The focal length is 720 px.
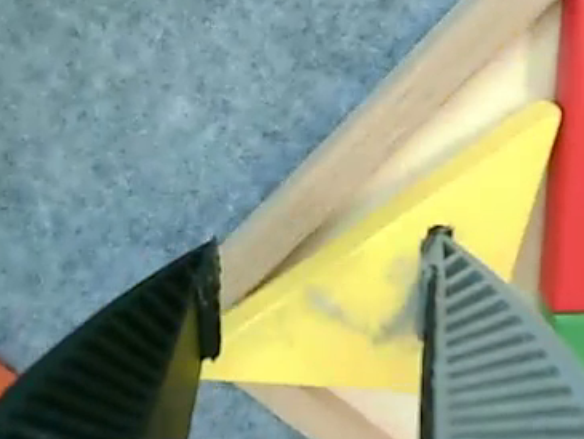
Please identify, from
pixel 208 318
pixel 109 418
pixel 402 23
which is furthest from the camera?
pixel 402 23

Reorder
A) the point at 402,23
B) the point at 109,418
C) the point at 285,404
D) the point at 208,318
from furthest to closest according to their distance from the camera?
the point at 285,404 → the point at 402,23 → the point at 208,318 → the point at 109,418

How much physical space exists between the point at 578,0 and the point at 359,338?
7.8cm

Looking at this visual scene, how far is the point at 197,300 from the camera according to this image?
0.119m

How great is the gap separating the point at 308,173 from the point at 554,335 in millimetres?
62

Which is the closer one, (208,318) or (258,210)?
(208,318)

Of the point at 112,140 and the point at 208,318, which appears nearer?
the point at 208,318

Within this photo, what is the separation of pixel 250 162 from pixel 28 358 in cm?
7.8

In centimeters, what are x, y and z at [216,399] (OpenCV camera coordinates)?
(-1.9, 4.5, 18.5)

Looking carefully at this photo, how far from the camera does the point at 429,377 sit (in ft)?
0.314

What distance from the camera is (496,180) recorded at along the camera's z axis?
0.145 m

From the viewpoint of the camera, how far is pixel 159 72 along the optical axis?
0.148 meters

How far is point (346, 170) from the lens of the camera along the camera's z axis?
0.484 feet

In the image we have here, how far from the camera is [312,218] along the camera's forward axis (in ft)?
0.503

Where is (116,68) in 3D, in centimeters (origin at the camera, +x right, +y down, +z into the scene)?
(-3.7, -3.2, 14.8)

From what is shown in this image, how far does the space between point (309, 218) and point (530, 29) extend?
57mm

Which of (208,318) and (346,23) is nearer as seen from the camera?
(208,318)

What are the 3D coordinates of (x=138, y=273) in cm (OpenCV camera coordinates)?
(-3.6, 1.3, 17.0)

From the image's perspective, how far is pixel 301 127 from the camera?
0.153 metres

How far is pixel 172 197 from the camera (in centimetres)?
16.1

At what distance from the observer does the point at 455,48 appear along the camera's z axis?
0.135 metres

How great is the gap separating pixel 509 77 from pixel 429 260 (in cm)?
4.4

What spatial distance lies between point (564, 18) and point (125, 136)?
91mm
